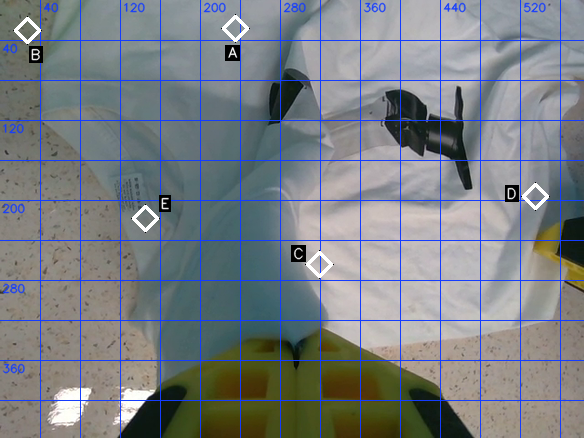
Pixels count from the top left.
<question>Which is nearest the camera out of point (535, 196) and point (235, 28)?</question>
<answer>point (235, 28)</answer>
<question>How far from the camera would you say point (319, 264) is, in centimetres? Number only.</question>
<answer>30.3</answer>
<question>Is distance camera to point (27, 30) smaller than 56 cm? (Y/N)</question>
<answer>Y</answer>
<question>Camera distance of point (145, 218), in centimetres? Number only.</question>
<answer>26.5</answer>
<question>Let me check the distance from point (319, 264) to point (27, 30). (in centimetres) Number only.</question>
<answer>27.8</answer>
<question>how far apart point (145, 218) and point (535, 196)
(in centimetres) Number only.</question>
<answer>39.7</answer>
